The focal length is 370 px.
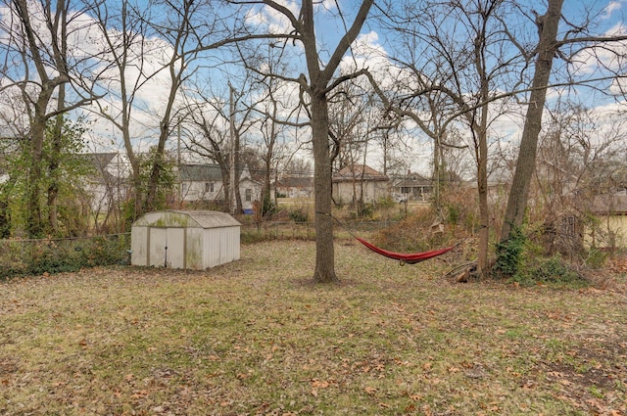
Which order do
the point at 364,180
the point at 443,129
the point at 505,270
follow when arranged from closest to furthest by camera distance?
the point at 443,129
the point at 505,270
the point at 364,180

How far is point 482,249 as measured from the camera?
24.9 ft

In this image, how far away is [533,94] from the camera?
779cm

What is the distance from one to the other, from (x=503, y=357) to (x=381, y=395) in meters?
1.48

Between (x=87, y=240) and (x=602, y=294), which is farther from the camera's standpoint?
(x=87, y=240)

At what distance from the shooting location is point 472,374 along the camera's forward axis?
134 inches

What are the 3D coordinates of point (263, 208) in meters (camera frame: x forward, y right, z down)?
(18.52, -2.51, 0.05)

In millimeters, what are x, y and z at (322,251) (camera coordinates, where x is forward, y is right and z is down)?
(7332, 183, 849)

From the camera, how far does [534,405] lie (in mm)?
2896

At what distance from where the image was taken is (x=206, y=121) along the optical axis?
20438 millimetres

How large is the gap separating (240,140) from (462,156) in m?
12.7

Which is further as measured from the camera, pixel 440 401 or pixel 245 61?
pixel 245 61

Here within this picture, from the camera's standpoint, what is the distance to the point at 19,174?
9336 mm

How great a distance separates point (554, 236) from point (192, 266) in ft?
29.7

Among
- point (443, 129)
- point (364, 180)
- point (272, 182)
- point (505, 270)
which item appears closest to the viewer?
point (443, 129)

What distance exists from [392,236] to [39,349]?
10.9 meters

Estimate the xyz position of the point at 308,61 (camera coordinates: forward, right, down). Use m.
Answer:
(7.38, -0.11, -2.91)

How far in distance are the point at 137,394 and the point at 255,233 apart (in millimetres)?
12286

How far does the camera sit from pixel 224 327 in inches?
188

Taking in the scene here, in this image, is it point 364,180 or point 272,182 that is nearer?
point 272,182

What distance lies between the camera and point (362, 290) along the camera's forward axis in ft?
22.8

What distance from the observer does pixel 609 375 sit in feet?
10.9

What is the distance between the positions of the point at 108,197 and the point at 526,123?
38.9 ft
